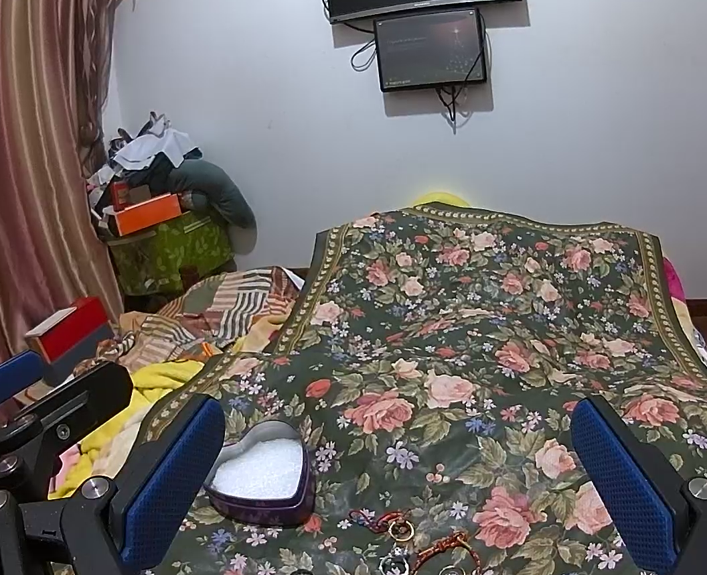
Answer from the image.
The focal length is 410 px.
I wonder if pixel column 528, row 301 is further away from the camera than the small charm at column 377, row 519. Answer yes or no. Yes
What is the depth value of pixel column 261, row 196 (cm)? Approximately 180.9 cm
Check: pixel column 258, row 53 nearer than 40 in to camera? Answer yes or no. No
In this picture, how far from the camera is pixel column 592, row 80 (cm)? Approximately 116.1 cm
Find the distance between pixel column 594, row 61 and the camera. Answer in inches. Approximately 44.4 in
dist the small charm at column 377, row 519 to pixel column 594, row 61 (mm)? Approximately 1538 mm
